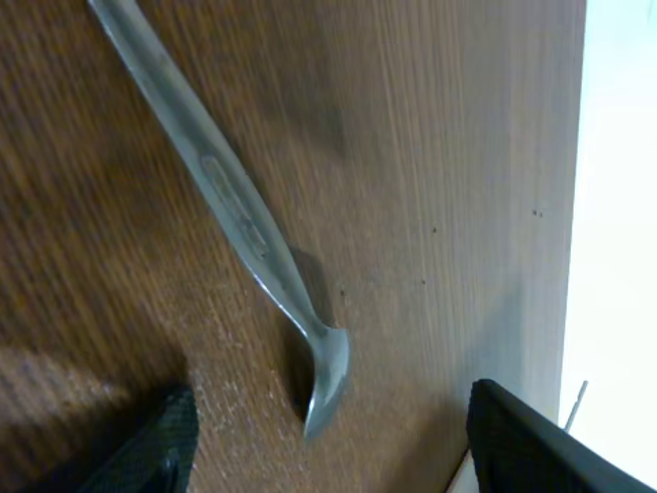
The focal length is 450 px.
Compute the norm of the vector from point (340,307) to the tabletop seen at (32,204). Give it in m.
0.087
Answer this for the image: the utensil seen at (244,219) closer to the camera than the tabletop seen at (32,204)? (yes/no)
No
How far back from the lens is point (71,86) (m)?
0.072
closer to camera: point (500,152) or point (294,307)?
point (294,307)
